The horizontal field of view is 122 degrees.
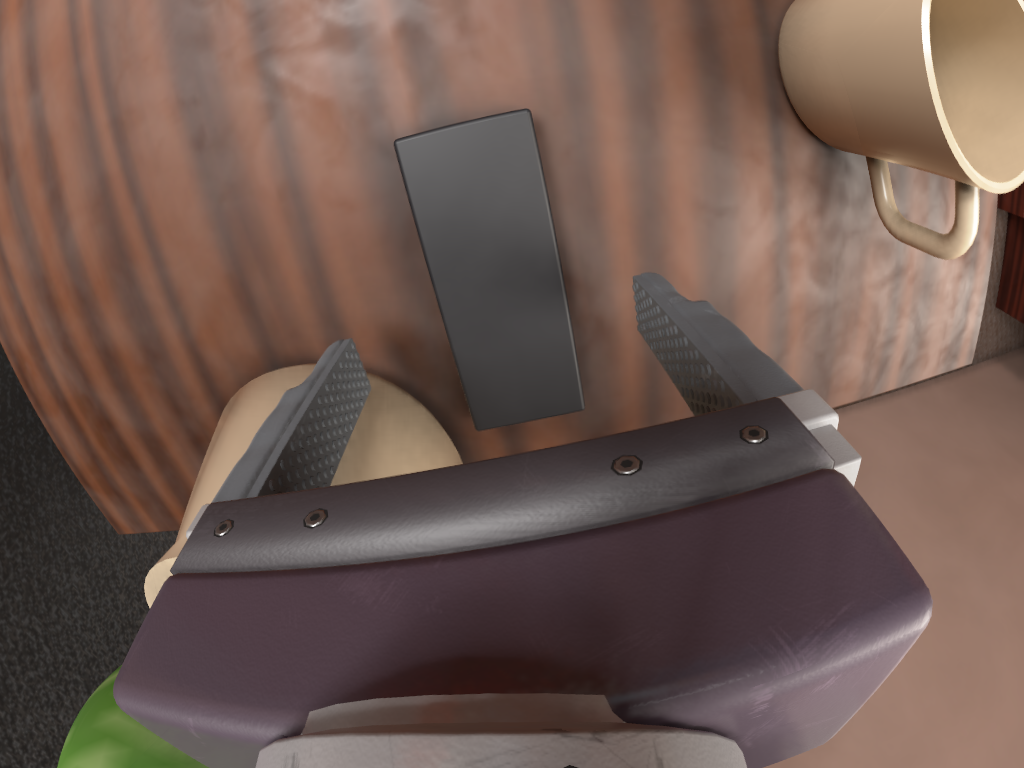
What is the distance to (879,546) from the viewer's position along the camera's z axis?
43mm

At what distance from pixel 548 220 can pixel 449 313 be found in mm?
57

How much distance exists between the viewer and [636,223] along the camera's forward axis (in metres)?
0.200

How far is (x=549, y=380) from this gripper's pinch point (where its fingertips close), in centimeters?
4.7

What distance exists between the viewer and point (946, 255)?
0.134 m

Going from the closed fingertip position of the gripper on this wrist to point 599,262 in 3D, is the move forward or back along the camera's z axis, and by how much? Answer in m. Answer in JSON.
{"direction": "forward", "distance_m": 0.024}

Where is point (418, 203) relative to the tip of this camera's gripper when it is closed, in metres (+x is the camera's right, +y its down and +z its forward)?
(-0.031, -0.052, -0.006)

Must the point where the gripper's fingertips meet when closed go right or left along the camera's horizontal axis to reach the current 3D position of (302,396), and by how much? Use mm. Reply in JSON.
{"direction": "left", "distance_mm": 60}

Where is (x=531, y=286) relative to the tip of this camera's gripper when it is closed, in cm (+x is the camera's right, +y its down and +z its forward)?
(1.5, -2.1, 1.4)

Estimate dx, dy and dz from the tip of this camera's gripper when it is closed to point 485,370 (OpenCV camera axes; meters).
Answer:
(-0.005, 0.014, 0.032)

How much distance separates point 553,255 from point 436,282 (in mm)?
50

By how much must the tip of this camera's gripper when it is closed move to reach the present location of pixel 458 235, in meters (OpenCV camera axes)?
(-0.015, -0.040, 0.002)

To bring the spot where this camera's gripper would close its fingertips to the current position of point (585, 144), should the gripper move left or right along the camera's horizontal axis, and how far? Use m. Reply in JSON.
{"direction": "right", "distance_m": 0.037}

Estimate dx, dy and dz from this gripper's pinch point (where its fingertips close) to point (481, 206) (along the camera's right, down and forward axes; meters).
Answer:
(-0.006, -0.050, -0.004)

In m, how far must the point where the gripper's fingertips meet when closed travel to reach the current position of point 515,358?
0.032

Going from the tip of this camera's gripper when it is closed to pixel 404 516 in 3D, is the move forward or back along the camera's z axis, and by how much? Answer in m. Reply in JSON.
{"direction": "back", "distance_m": 0.115}

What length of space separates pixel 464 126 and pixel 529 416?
134 mm

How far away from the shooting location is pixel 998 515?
716mm

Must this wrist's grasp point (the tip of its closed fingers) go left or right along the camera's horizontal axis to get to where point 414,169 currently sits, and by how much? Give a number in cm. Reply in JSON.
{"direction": "left", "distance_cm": 3.2}

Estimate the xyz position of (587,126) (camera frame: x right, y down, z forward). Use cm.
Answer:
(3.1, -10.7, 17.9)
